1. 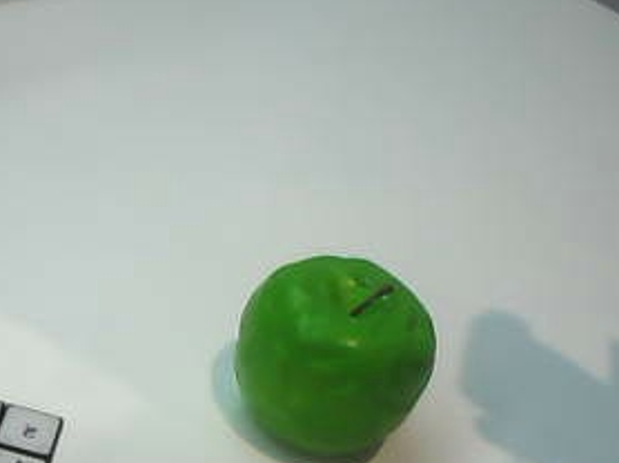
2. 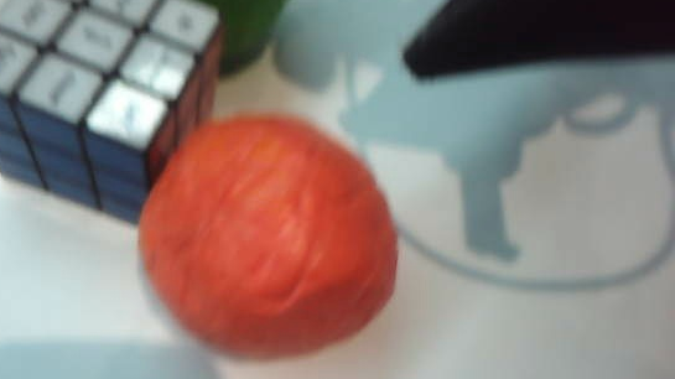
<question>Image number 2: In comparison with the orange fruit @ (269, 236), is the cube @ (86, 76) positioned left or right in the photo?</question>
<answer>Left.</answer>
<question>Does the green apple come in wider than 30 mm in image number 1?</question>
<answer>Yes.</answer>
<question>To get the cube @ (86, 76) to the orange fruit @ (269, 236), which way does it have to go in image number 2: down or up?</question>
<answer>Down.</answer>
